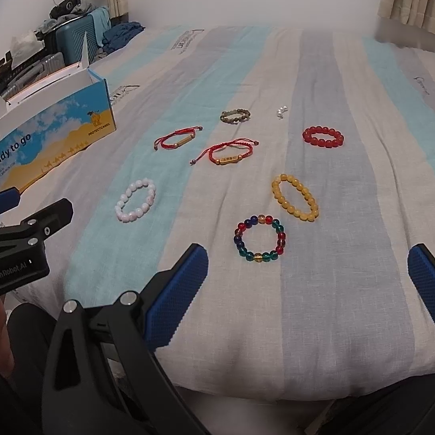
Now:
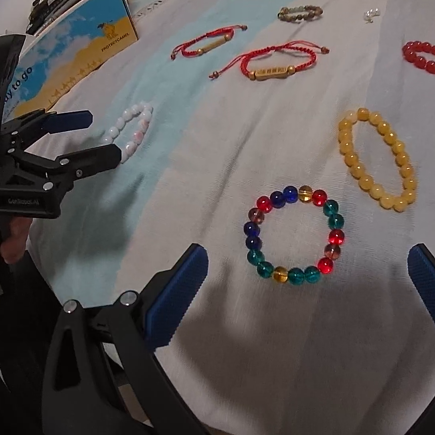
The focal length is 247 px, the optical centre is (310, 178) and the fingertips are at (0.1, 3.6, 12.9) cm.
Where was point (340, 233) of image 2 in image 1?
[283, 234]
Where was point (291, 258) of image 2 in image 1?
[261, 250]
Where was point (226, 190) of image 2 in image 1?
[219, 224]
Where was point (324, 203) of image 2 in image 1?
[272, 222]
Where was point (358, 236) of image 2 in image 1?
[292, 234]
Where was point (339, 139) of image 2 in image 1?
[273, 191]
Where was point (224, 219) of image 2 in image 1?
[222, 238]
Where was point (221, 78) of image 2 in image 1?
[197, 164]
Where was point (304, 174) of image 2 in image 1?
[260, 210]
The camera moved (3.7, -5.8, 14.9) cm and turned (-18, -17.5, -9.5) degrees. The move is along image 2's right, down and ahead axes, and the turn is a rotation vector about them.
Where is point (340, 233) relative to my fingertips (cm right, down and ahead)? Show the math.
Match in image 1: (283, 234)
Lens distortion: small
Without the rotation = (283, 234) rotated by (18, 17.5, 9.5) degrees = (357, 156)
Disparity in y = 156 - 233 = -77 px
Pixels from centre = 156 - 178 = -22 px
Depth = (focal length * move down - pixels from centre * move ahead) / disparity = (247 * (-5.8) - (-22) * 14.9) / (-77) = (-1432.6 - (-327.8)) / (-77) = -1104.8 / (-77) = 14.3 cm
Right of the camera = (x - centre x) * depth / focal length = (340 - 310) * 14.3 / 247 = 1.7 cm
Down from the camera = (y - centre y) * depth / focal length = (233 - 178) * 14.3 / 247 = 3.2 cm
Offset = (right, down, depth) - fingertips = (1.7, 3.2, 14.3) - (0.1, 3.6, 12.9) = (1.6, -0.4, 1.4) cm
If I closed now, would that point be between the fingertips? maybe
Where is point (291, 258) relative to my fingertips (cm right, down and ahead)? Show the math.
Match in image 1: (261, 250)
Lens distortion: small
Without the rotation = (261, 250) rotated by (18, 17.5, 9.5) degrees = (334, 167)
Disparity in y = 167 - 258 = -91 px
Pixels from centre = 167 - 178 = -11 px
Depth = (focal length * move down - pixels from centre * move ahead) / disparity = (247 * (-5.8) - (-11) * 14.9) / (-91) = (-1432.6 - (-163.9)) / (-91) = -1268.7 / (-91) = 13.9 cm
Right of the camera ≈ -1.1 cm
Down from the camera ≈ 4.7 cm
Offset = (right, down, depth) - fingertips = (-1.1, 4.7, 13.9) - (0.1, 3.6, 12.9) = (-1.2, 1.1, 1.0) cm
If I closed now, would that point be between the fingertips? maybe
